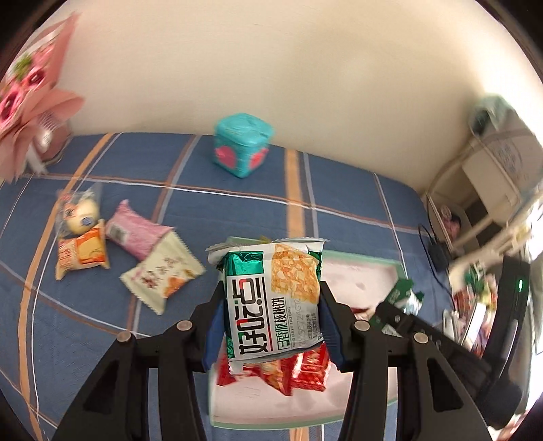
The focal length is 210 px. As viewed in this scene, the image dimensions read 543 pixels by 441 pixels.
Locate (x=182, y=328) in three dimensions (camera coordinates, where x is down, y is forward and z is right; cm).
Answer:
(3.9, 7.4, -3.6)

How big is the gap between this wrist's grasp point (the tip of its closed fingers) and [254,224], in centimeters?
18.3

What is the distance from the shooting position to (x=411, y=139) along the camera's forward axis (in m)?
0.412

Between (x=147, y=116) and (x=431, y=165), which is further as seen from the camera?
(x=431, y=165)

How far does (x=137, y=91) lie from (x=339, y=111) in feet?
1.477

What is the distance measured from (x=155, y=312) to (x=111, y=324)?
68mm

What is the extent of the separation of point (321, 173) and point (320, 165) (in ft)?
0.094

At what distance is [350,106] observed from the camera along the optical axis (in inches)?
14.38

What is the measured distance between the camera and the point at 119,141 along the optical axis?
333 millimetres

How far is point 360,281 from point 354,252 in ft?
0.162

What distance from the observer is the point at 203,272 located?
254 mm

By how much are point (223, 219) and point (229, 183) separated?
75 mm

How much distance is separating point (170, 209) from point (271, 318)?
251 mm

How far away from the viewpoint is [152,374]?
0.565 feet

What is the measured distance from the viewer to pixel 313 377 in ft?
0.670

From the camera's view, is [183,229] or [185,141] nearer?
[183,229]

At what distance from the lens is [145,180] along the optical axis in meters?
0.298

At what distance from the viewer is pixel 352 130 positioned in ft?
1.352

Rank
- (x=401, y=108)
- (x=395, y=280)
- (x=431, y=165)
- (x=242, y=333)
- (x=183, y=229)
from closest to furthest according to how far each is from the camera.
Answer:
(x=242, y=333) < (x=183, y=229) < (x=395, y=280) < (x=401, y=108) < (x=431, y=165)

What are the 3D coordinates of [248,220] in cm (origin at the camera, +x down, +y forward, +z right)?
(-1.9, 30.8, -3.3)

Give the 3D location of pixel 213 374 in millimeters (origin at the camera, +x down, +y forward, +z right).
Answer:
(160, 191, -64)

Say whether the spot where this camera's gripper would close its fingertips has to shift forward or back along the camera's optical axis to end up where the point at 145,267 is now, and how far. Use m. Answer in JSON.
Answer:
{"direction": "forward", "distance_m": 0.077}

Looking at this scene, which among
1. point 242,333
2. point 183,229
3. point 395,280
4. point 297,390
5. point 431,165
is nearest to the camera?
point 242,333

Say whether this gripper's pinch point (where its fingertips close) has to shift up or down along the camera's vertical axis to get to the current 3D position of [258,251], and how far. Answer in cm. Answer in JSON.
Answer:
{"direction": "up", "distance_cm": 2.5}

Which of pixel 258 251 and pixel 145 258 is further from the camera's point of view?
pixel 145 258

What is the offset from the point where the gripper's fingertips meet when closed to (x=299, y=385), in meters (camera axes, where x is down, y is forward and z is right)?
(0.149, 0.070, 0.036)

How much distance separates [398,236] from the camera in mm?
384
